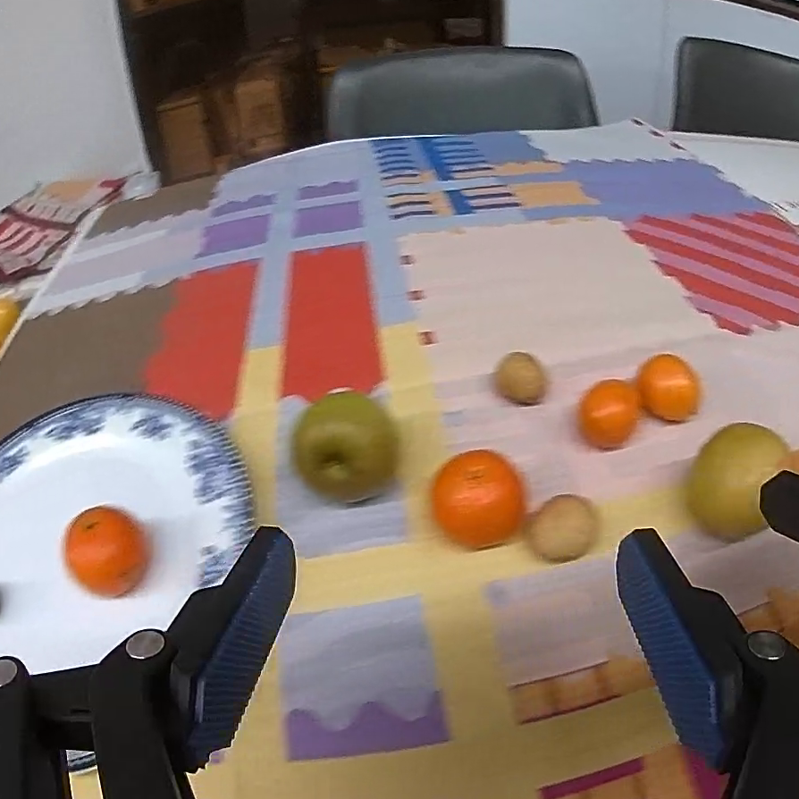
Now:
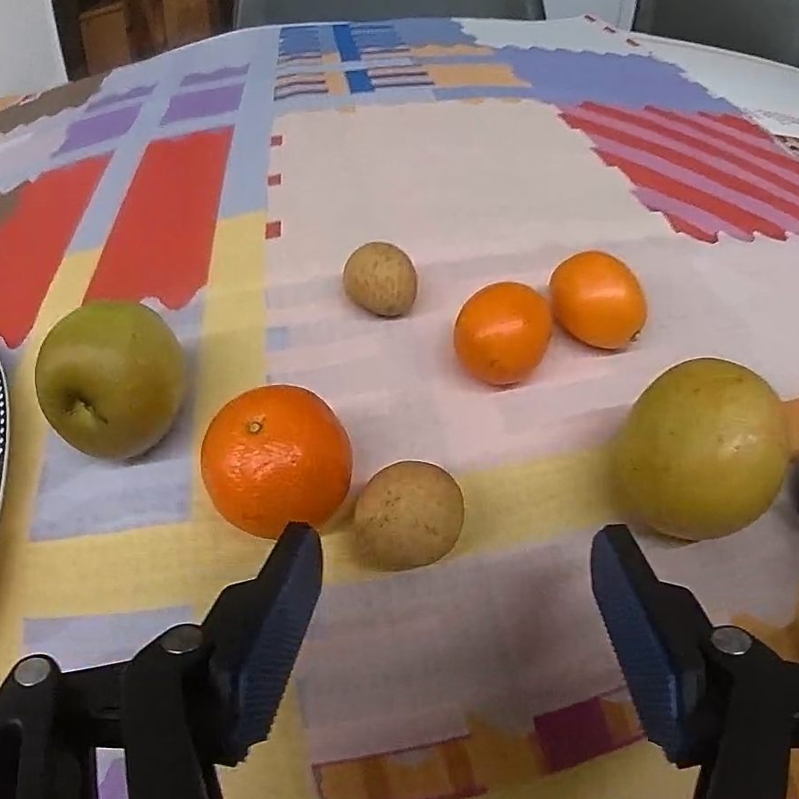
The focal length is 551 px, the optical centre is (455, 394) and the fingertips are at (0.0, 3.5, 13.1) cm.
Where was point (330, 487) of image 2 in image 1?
[516, 513]
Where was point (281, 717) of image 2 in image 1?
[487, 657]
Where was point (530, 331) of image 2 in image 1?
[627, 411]
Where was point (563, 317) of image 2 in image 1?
[646, 401]
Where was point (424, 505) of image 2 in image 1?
[576, 521]
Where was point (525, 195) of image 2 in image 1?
[609, 306]
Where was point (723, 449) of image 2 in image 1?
[748, 481]
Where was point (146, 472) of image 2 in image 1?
[367, 511]
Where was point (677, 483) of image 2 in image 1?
[720, 504]
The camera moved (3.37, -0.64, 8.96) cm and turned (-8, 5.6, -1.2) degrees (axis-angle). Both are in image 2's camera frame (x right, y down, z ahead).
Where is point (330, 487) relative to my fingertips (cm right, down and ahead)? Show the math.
Same point in image 1: (516, 513)
Lens distortion: small
Without the rotation = (516, 513) rotated by (8, -5.6, 1.2) degrees = (460, 434)
Shift in x = 460 - 330 = 130 px
Pixels from centre = 460 - 455 = 5 px
Depth = (focal length * move right - pixels from centre * move ahead) / shift = (551 * 3.37 - 5 * 8.96) / 130 = (1856.87 - 44.8) / 130 = 1812.07 / 130 = 13.9 cm
Right of the camera = (x - centre x) * depth / focal length = (330 - 455) * 13.9 / 551 = -3.2 cm
Down from the camera = (y - centre y) * depth / focal length = (487 - 394) * 13.9 / 551 = 2.3 cm
Offset = (right, down, depth) - fingertips = (-3.2, 2.3, 13.9) - (0.0, 3.5, 13.1) = (-3.2, -1.2, 0.8) cm
Would the fingertips close on that exact spot? maybe
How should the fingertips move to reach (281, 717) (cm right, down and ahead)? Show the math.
Same point in image 1: (487, 657)
Lens distortion: too large to triangulate
Depth by eye ~ 11.3 cm
Right of the camera ~ -4.3 cm
Down from the camera ~ 7.9 cm
Offset = (right, down, depth) - fingertips = (-4.3, 7.9, 11.3) - (0.0, 3.5, 13.1) = (-4.3, 4.4, -1.8) cm
Would the fingertips close on that exact spot? no
